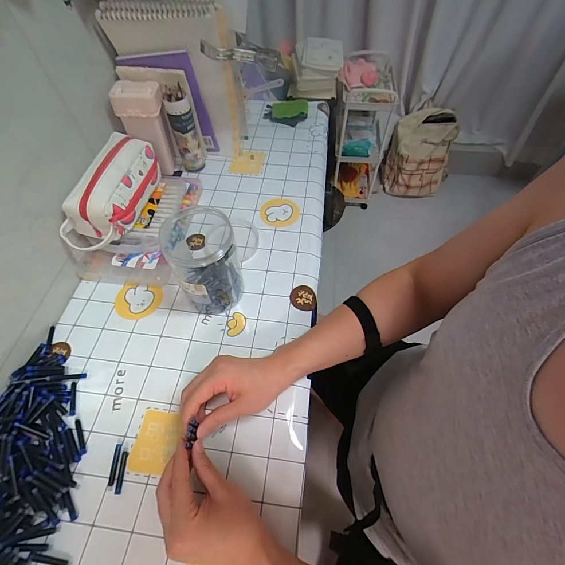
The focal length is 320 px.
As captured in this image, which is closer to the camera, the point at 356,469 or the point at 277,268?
the point at 356,469

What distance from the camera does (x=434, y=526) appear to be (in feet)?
1.01

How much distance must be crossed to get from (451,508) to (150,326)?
0.45 metres

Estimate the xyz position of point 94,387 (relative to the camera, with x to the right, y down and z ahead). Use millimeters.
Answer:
(-276, 154, 470)

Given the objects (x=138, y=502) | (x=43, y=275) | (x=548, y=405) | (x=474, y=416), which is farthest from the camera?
(x=43, y=275)

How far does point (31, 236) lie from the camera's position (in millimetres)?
477

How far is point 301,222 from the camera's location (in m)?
0.65

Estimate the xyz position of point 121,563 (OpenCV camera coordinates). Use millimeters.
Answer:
(-181, 317, 361)

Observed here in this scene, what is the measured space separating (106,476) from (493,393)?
0.45 m

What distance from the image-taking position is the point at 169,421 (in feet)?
1.45

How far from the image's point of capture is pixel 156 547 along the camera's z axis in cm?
36.9

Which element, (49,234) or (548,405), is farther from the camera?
(49,234)

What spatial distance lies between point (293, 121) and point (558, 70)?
160.7 centimetres

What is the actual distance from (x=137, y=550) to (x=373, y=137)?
169.8 cm

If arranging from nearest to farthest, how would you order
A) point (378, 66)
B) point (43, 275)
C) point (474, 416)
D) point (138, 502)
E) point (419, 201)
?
point (474, 416), point (138, 502), point (43, 275), point (378, 66), point (419, 201)

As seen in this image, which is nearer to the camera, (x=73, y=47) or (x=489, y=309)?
(x=489, y=309)

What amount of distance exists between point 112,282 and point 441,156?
1.71 metres

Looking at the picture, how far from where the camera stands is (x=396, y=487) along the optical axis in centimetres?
37.1

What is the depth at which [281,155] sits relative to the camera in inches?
30.71

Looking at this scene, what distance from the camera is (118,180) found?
0.53 metres

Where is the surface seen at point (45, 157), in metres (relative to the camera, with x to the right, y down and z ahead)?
(-0.356, -0.188, 0.482)

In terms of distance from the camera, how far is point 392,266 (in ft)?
5.64

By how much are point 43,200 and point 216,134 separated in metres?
0.39
